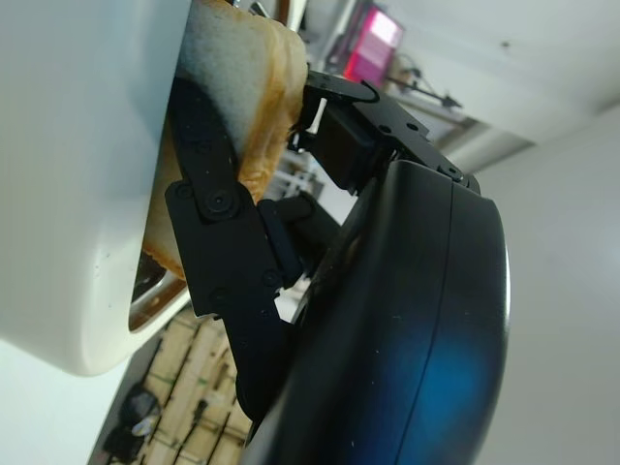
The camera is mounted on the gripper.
Depth of point [467, 362] from the viewer (centimeters)? 5.5 centimetres.
Depth of point [241, 346] from the viewer (centimeters)? 6.8 centimetres.
Depth of point [494, 371] from the viewer (centimeters)? 5.6 centimetres.
Depth of point [182, 216] from the viewer (centimeters)? 7.6 centimetres.
Depth of point [201, 263] from the viewer (centimeters)? 7.3 centimetres.
Depth of point [428, 359] from the viewer (centimeters)? 5.3 centimetres.
Range to point [405, 262] (centimeters)? 6.1 centimetres.
Point [241, 346] from point [494, 371], distance (centimeters)? 5.3 centimetres.
